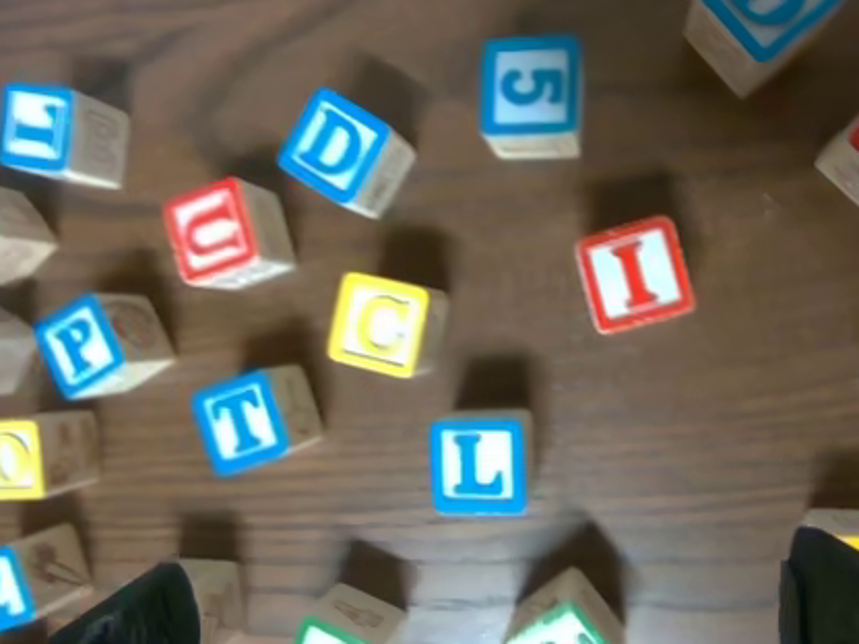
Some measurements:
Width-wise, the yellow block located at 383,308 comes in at 3.0 cm.
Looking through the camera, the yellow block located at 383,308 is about 21.9 cm away.
